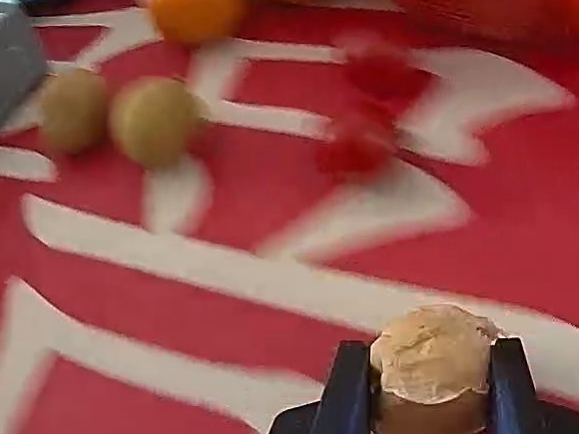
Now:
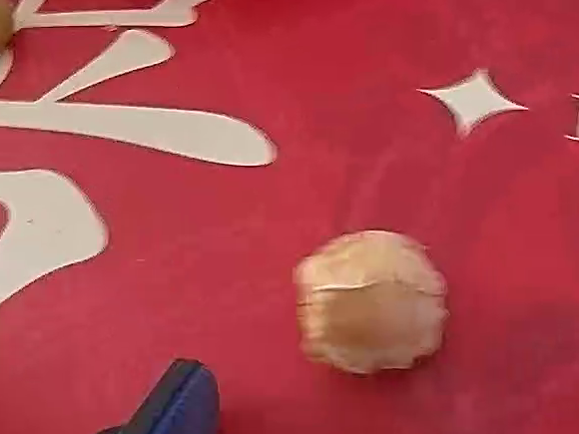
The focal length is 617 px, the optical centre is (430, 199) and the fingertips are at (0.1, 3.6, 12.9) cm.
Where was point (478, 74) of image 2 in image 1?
out of view
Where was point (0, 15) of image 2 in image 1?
[178, 107]
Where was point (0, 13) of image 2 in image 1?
[178, 104]
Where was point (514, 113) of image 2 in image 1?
out of view
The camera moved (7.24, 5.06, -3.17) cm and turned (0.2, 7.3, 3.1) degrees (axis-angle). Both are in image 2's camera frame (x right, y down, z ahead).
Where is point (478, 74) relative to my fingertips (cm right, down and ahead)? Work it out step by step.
Match in image 1: out of view, so can't triangulate
Depth: about 17.7 cm
Right of the camera = (x - centre x) * depth / focal length = (478 - 430) * 17.7 / 617 = 1.4 cm
Down from the camera = (y - centre y) * depth / focal length = (74 - 199) * 17.7 / 617 = -3.6 cm
From the fingertips = (right, down, depth) - fingertips = (1.4, -3.6, 17.7) - (0.1, 3.6, 12.9) = (1.3, -7.2, 4.8) cm
Between the fingers? no
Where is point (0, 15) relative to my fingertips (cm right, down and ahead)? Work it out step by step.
Match in image 1: (178, 107)
Lens distortion: too large to triangulate
Depth: about 18.6 cm
Right of the camera: about -16.4 cm
Down from the camera: about -7.0 cm
From the fingertips = (right, down, depth) - fingertips = (-16.4, -7.0, 18.6) - (0.1, 3.6, 12.9) = (-16.5, -10.6, 5.7) cm
Between the fingers? no
